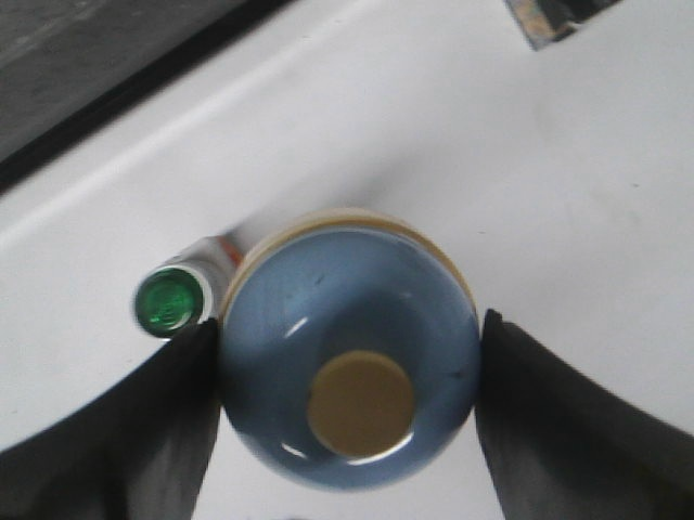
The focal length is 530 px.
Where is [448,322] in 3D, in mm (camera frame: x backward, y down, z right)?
(-103, 17, 19)

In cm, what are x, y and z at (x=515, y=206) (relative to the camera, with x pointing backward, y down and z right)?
(-26.7, -1.5, 8.4)

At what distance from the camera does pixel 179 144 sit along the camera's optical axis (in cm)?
26.7

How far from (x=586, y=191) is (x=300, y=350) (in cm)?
21.8

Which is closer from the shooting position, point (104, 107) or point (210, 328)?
point (210, 328)

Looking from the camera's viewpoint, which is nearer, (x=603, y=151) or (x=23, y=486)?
(x=23, y=486)

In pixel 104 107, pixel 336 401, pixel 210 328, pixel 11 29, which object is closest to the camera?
pixel 336 401

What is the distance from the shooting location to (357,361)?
0.092 metres

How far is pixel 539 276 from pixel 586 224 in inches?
1.38

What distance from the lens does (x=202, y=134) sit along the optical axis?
0.267 meters

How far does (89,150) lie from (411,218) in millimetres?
164

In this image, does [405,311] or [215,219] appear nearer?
[405,311]

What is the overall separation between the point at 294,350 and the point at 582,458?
0.049 meters

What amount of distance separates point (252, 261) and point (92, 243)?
0.619ft

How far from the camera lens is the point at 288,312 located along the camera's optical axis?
0.098m

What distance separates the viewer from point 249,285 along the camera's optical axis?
0.344ft

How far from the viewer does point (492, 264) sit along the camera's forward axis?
0.266 meters

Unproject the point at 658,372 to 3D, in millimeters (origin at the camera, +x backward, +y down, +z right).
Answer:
(-265, 67, 154)

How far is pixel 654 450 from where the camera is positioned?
66 mm

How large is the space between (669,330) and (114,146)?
11.44 inches

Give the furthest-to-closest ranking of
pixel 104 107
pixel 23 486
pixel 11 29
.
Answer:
pixel 104 107 > pixel 11 29 > pixel 23 486

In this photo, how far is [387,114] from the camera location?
10.55 inches

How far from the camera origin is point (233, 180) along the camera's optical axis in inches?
10.49
